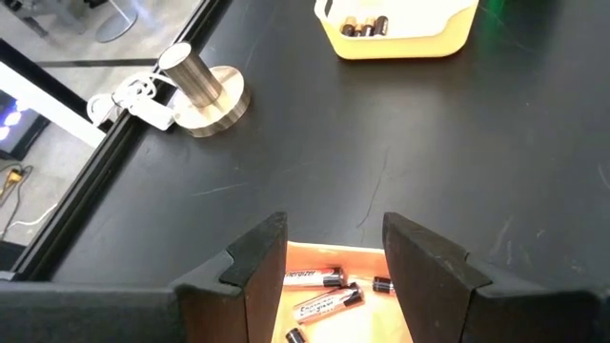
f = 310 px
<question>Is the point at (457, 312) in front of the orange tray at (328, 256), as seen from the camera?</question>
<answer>Yep.</answer>
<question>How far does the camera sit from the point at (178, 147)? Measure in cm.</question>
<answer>Approx. 41.3cm.</answer>
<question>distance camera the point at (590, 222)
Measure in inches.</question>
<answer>Approx. 8.9in.</answer>
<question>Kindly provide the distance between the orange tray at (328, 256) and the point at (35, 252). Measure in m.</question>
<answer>Approx. 0.368m.</answer>
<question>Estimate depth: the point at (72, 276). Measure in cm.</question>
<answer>Approx. 34.0cm.</answer>
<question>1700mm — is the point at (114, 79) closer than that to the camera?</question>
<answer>Nope.</answer>
